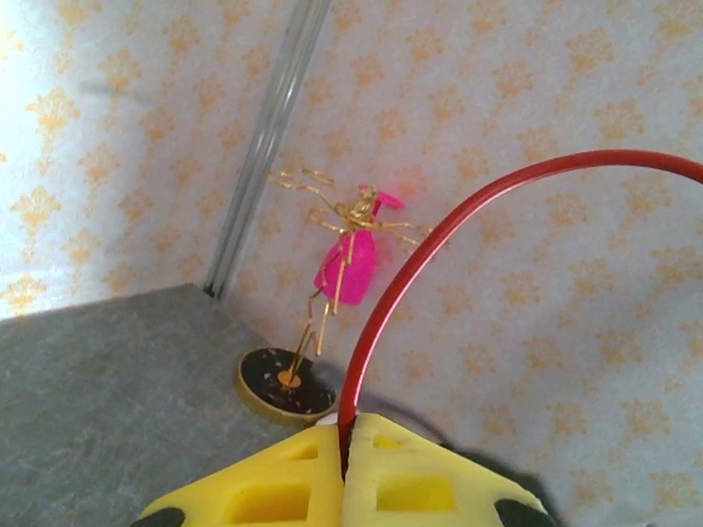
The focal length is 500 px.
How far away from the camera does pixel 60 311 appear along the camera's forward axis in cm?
69.3

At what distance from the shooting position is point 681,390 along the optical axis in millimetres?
601

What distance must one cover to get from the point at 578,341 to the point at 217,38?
2.106 ft

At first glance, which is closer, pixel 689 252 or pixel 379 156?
pixel 689 252

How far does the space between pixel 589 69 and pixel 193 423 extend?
65.8 centimetres

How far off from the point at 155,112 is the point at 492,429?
0.66 m

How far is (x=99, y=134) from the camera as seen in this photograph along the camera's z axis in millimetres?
619

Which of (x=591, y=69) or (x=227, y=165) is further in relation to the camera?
(x=227, y=165)

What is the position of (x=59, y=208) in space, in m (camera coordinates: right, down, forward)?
(-0.376, -0.070, 0.628)

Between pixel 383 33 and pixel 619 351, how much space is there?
0.55 m

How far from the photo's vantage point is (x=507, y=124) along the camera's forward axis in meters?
0.67

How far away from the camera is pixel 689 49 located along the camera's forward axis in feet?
1.82

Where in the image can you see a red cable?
[463, 212]

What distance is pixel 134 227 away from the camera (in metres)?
0.74

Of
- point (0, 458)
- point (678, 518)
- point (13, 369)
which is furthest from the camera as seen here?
point (678, 518)

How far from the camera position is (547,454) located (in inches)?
27.11

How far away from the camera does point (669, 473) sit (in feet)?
2.02

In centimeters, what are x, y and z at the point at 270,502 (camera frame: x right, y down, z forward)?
(-1.2, 3.6, 7.3)
